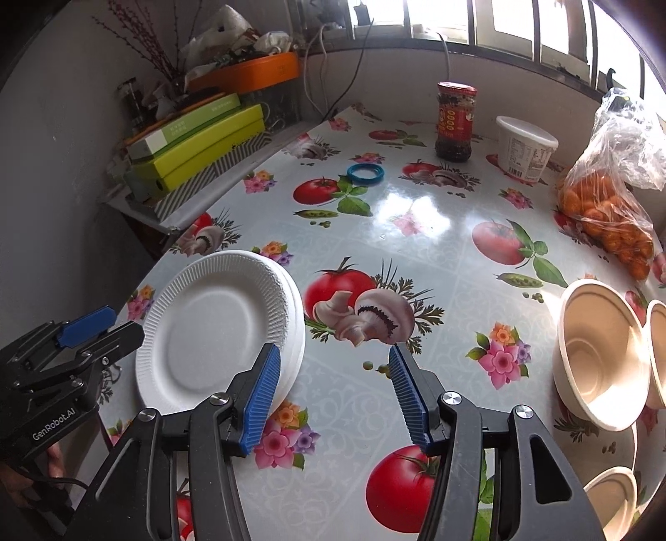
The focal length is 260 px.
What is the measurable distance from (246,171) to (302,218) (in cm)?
24.1

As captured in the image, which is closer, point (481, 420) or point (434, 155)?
point (481, 420)

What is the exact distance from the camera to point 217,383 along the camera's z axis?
18.0cm

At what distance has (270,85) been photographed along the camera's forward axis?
1.468ft

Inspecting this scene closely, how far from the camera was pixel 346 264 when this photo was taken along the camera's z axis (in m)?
0.251

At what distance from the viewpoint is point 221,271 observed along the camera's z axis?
0.767ft

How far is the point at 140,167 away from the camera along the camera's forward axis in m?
0.367

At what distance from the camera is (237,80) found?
0.406 meters

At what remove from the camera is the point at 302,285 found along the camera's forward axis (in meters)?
0.243

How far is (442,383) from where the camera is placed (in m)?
0.167

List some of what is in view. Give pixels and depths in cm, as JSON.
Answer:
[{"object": "table", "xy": [437, 246], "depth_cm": 25.0}, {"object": "white paper plates", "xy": [217, 329], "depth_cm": 20.8}]

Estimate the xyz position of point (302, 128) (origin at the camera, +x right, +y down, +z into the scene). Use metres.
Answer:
(-0.077, -0.400, 0.573)

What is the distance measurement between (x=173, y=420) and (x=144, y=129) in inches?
39.11

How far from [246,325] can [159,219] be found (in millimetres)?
340

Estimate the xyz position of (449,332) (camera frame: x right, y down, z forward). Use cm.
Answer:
(9.5, 4.0, 19.1)

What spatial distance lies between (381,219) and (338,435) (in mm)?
229

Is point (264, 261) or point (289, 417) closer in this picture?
point (289, 417)

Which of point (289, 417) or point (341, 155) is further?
point (341, 155)
